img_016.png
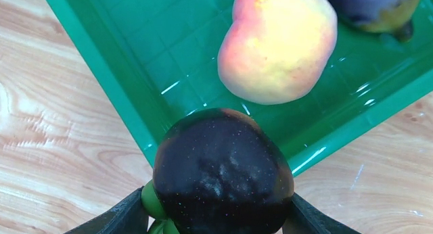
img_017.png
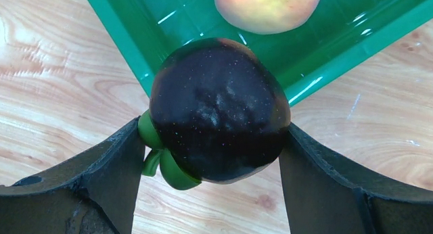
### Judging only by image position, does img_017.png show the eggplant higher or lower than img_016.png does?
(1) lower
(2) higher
2

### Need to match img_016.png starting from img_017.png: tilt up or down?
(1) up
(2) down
1

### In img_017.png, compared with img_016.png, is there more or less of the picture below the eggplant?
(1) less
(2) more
2

